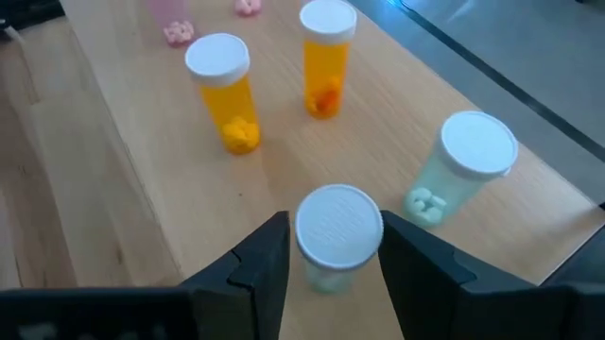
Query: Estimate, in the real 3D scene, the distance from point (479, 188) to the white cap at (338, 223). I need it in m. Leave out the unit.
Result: 0.058
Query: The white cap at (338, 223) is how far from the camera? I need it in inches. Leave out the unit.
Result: 3.5
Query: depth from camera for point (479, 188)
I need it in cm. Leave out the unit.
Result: 11.0
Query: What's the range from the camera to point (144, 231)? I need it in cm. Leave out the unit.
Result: 30.4
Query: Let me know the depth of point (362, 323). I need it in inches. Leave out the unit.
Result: 5.3
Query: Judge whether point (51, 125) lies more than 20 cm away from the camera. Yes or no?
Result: yes
